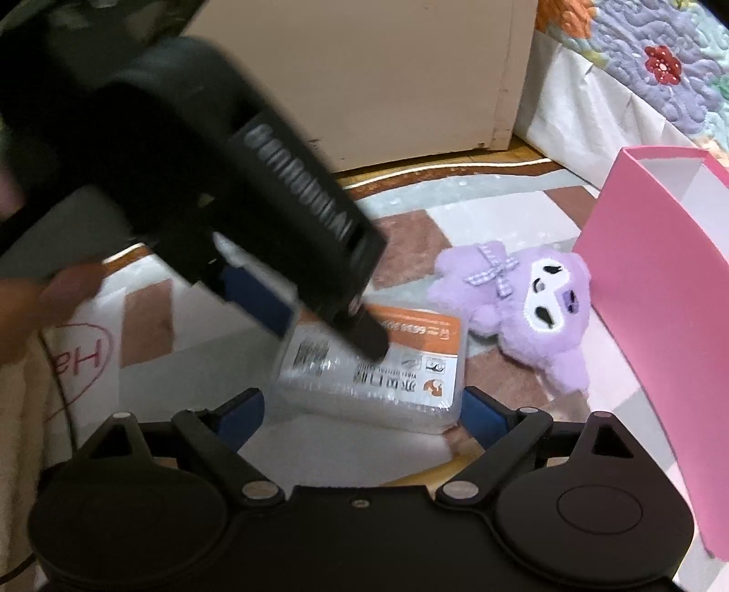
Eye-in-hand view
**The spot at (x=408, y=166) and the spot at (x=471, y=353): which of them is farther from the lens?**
spot at (x=408, y=166)

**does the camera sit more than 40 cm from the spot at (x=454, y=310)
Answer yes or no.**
No

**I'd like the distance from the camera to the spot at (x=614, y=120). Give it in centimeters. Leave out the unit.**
24.1

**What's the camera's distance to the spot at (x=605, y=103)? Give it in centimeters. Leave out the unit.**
23.7

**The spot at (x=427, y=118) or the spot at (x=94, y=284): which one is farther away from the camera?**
spot at (x=427, y=118)

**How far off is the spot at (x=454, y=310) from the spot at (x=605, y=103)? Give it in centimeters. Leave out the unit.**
31.2

